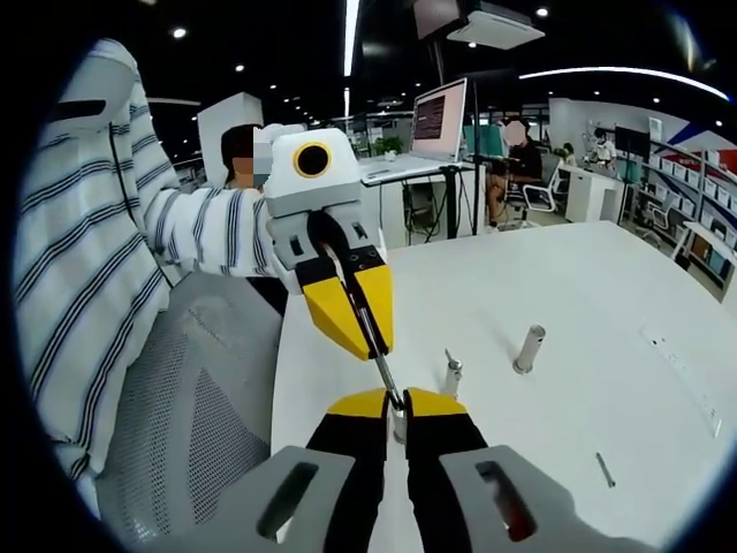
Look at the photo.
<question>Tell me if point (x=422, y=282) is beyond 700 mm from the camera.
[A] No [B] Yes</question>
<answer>[A]</answer>
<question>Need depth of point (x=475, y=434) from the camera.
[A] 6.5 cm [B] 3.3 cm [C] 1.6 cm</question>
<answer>[A]</answer>
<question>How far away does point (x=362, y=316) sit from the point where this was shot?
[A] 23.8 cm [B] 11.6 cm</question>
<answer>[B]</answer>
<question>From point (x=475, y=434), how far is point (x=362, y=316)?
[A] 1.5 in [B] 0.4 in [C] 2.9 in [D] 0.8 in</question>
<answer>[C]</answer>
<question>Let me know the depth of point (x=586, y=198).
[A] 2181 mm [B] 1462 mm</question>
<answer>[A]</answer>
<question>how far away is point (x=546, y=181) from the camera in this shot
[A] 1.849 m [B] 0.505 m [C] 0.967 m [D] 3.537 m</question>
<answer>[A]</answer>
